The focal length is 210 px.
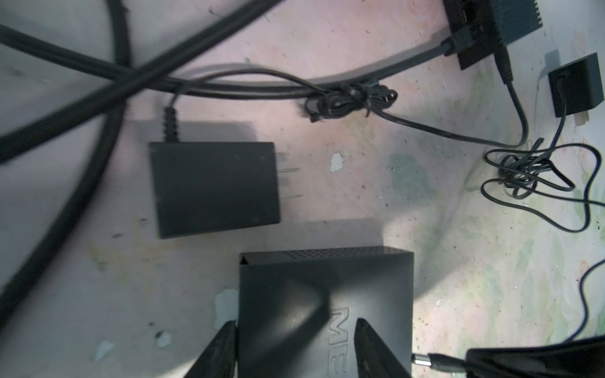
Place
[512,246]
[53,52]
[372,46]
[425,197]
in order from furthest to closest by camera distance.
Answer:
[512,246] → [425,197] → [372,46] → [53,52]

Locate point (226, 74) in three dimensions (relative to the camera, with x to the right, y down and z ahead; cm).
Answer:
(-3.6, -6.4, 11.1)

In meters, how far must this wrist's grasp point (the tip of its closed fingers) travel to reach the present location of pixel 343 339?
0.03

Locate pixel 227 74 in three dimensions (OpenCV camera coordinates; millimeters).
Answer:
(-36, -64, 111)

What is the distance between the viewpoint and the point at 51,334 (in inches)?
3.45

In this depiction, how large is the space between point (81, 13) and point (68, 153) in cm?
5.6

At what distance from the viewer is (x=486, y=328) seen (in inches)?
7.93

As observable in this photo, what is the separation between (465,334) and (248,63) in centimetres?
26.4

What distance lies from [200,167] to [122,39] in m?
0.06

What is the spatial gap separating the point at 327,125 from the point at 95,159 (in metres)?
0.12

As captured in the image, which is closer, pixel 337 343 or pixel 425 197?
pixel 337 343

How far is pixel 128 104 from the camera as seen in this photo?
0.10 metres

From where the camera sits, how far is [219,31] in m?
0.10

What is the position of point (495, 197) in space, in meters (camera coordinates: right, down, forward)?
(0.193, -0.006, 0.204)

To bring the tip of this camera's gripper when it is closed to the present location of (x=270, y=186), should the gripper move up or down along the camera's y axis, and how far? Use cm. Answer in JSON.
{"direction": "up", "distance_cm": 5.8}

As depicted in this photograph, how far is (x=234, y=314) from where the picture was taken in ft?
0.38

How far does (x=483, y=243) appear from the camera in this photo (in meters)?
0.20

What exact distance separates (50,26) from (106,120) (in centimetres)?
4.0

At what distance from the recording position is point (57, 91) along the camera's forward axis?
8.7 centimetres

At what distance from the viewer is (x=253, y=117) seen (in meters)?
0.12

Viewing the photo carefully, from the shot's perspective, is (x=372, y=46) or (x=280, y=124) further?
(x=372, y=46)

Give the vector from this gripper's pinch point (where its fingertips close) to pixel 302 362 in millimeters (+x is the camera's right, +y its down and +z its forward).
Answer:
(4, 17, 4)

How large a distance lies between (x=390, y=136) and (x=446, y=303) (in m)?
0.14

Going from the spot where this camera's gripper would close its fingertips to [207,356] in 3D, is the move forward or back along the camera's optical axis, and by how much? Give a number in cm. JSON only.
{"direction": "back", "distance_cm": 2.2}

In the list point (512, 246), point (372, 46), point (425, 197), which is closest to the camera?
point (372, 46)

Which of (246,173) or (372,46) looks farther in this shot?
(372,46)

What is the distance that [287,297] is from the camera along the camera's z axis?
9.5 centimetres
